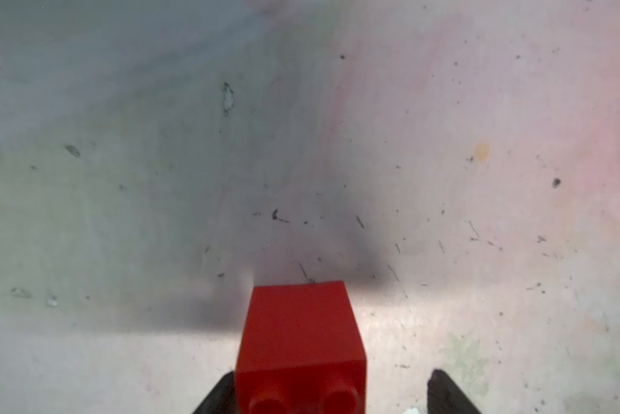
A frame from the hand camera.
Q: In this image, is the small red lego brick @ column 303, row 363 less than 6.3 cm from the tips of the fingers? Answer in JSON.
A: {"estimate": true}
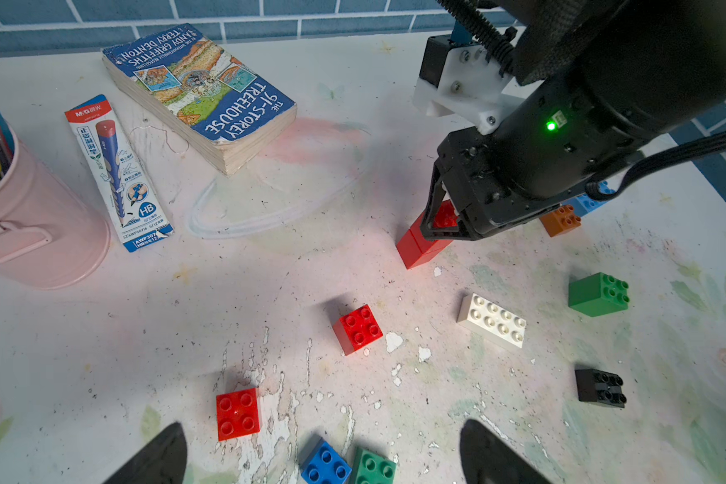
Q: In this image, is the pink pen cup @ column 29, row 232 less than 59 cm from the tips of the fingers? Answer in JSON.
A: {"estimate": true}
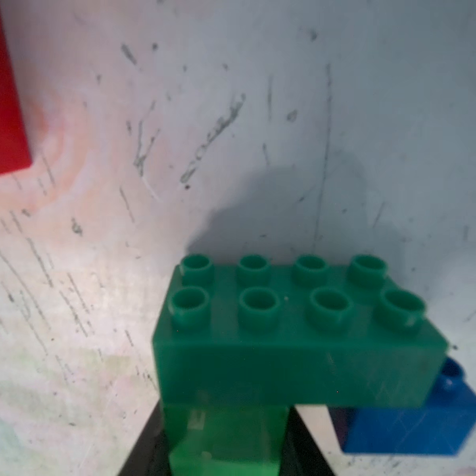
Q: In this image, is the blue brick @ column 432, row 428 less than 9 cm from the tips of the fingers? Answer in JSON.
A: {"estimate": true}
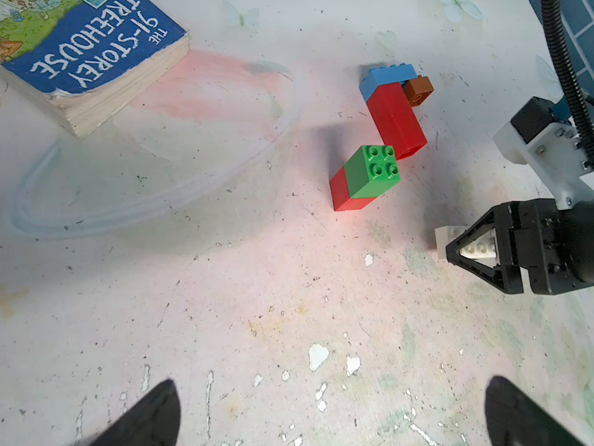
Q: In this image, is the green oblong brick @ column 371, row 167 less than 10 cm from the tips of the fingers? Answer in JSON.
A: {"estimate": false}
